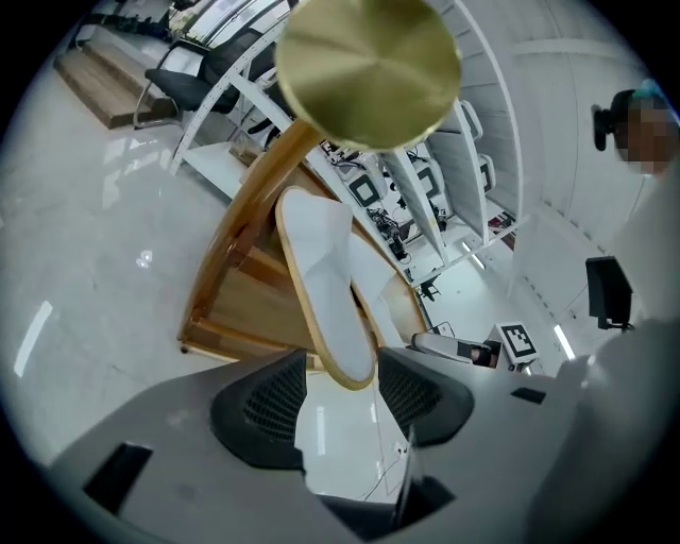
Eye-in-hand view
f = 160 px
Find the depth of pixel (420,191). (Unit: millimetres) about 853 mm
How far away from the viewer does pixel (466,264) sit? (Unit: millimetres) about 4258 mm
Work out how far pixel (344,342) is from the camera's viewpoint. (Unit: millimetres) about 126 mm
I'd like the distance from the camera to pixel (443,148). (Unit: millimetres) about 931 mm
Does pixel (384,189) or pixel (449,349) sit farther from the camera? pixel (384,189)
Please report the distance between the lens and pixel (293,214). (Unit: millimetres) about 172 mm
